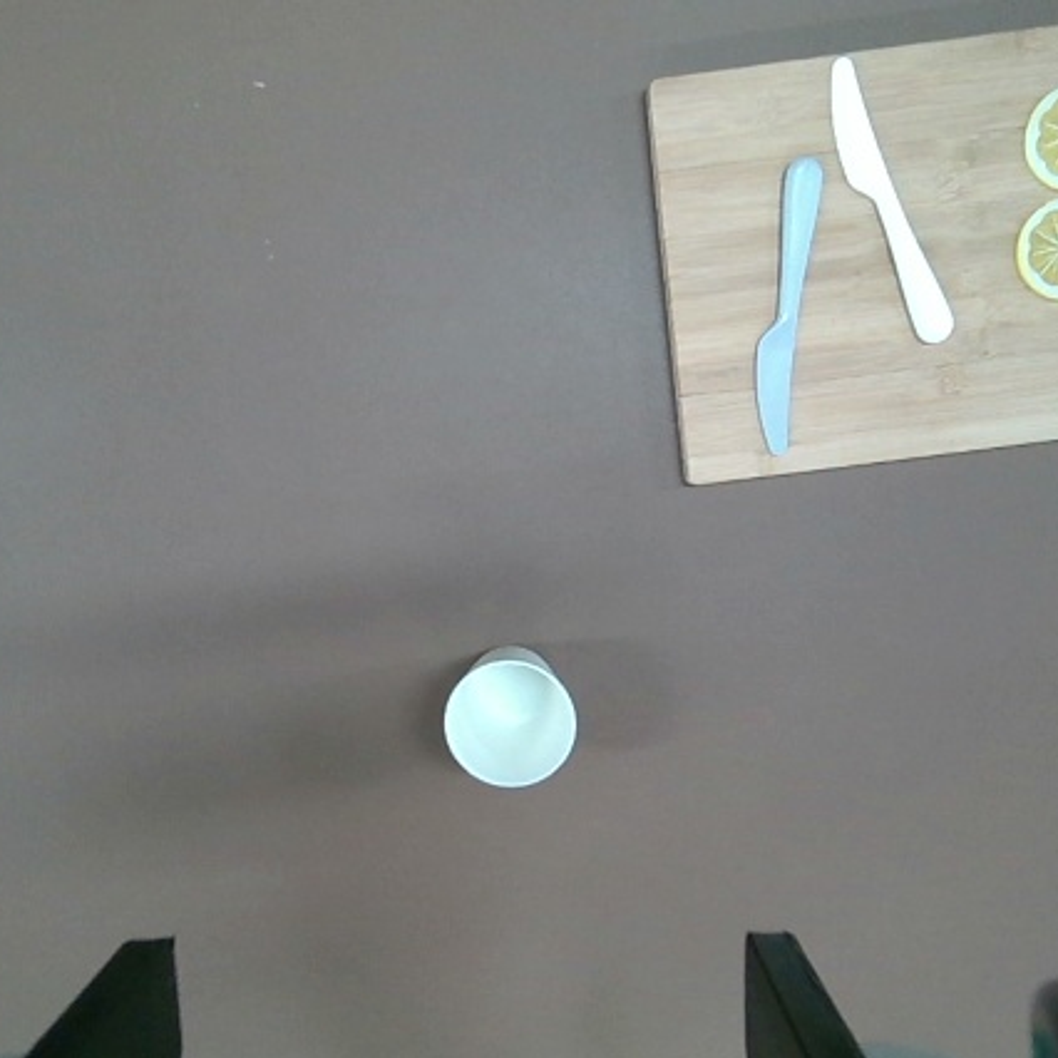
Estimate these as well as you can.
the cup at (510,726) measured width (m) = 0.077
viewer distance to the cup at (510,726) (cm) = 56.9
